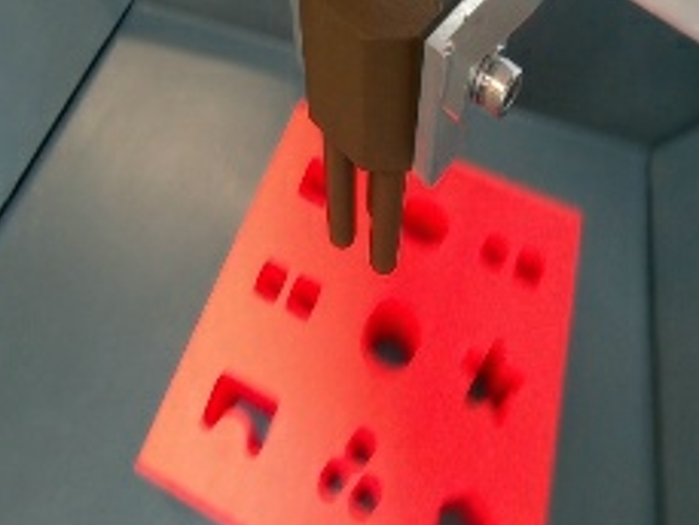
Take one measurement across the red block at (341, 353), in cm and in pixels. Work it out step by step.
Real span ~ 22.8 cm
Edge pixels: (208, 300), (554, 438)
Apparent span = sqrt((554 - 208)**2 + (438 - 300)**2) = 373 px
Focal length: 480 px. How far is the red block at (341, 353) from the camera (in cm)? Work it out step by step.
Distance from the camera = focal length * real span / apparent span = 480 * 22.8 / 373 = 29.3 cm
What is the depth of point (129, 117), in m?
0.449
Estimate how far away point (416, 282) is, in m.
0.326
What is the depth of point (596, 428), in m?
0.333
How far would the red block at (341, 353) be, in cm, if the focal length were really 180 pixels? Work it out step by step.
Distance from the camera = focal length * real span / apparent span = 180 * 22.8 / 373 = 11.0 cm
